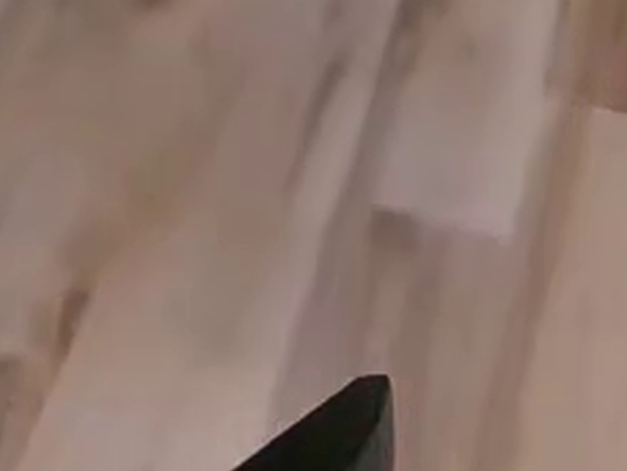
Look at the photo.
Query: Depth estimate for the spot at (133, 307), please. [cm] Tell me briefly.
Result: I'd say 20.3cm.
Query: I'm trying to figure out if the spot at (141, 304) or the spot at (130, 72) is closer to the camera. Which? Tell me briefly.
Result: The spot at (141, 304) is nearer the lens.
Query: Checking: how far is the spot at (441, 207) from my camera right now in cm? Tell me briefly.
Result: About 21.9cm from the camera.
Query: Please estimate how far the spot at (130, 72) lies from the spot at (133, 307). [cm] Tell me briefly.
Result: Looks like 6.5cm.
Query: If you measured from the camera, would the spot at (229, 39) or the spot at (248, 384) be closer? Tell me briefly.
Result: The spot at (248, 384) is nearer the lens.
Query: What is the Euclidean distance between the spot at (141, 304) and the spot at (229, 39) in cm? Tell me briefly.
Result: roughly 7.8cm
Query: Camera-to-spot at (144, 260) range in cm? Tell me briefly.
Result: About 20.9cm from the camera.
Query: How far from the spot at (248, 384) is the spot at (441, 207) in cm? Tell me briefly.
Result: I'd say 6.4cm.
